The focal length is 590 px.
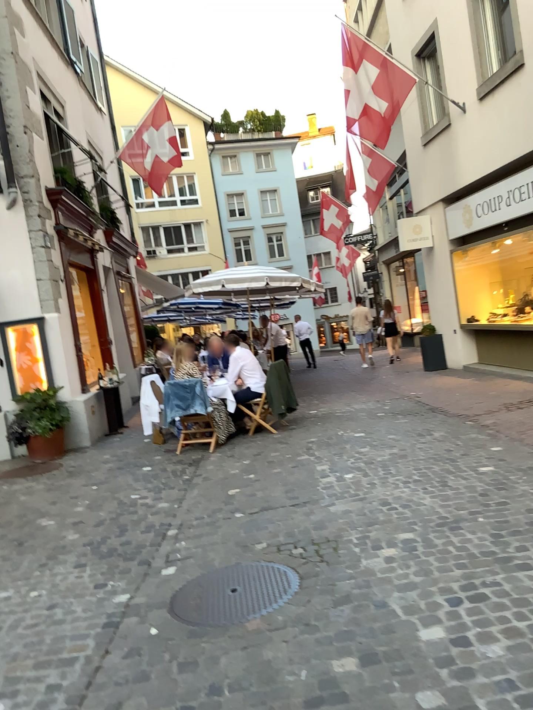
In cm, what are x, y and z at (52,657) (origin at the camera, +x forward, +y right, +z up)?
(281, -101, -148)

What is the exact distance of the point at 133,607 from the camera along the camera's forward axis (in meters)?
3.24

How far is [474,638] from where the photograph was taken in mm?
2438

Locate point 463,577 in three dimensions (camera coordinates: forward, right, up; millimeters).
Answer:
(2961, 993, -1150)

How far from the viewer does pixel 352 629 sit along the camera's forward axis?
8.69ft

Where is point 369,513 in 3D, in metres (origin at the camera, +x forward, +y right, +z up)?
(4.06, 0.71, -1.14)

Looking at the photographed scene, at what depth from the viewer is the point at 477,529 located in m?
3.52

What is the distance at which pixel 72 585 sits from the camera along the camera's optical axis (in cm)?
359

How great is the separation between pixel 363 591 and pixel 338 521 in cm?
103

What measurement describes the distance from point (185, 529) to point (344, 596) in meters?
1.72

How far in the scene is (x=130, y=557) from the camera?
3.95 meters

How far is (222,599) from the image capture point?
10.3ft

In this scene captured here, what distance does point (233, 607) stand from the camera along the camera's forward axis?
3.05 metres

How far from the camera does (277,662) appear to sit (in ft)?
8.18
